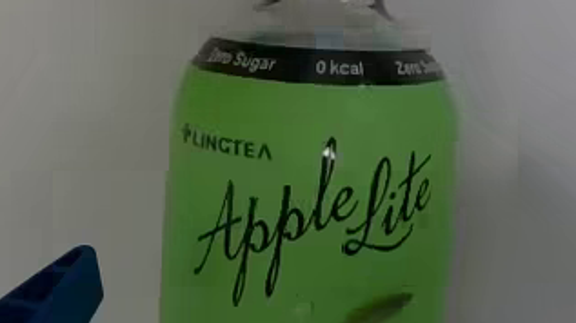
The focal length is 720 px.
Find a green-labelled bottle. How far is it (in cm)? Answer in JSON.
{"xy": [302, 289], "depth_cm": 12.9}
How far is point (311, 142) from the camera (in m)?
0.126
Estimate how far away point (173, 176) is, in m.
0.141
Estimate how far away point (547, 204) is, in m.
0.189
